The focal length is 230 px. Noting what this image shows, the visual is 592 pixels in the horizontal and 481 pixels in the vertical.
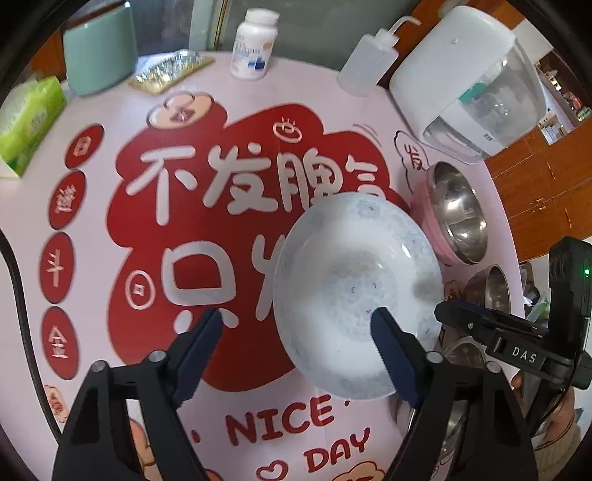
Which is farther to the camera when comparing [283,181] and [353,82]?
[353,82]

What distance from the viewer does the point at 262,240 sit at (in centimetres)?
18.6

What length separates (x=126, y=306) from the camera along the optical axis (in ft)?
0.448

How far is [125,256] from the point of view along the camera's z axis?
0.145 metres

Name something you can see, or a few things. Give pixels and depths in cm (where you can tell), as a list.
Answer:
- pink-sided steel bowl [457,215]: 22.8 cm
- squeeze bottle [366,67]: 24.6 cm
- pill bottle [255,44]
- white appliance [466,81]
- white patterned plate [355,296]: 19.3 cm

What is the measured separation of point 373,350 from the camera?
183 mm

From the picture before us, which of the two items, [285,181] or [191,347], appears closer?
[191,347]

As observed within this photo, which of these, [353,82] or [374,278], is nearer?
[374,278]

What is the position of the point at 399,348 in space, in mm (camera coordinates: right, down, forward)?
(42, 39, 79)

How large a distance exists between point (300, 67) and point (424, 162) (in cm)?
25.4

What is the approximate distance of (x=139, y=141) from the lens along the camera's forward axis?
171 millimetres

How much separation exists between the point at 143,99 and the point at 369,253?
1.033 ft

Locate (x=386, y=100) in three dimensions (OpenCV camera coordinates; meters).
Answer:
(0.172, -0.281, 0.331)

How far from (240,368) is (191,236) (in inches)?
4.31

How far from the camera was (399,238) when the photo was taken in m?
0.212

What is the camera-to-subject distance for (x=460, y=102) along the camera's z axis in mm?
205

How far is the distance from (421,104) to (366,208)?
9.55 inches

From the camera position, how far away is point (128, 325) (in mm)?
133
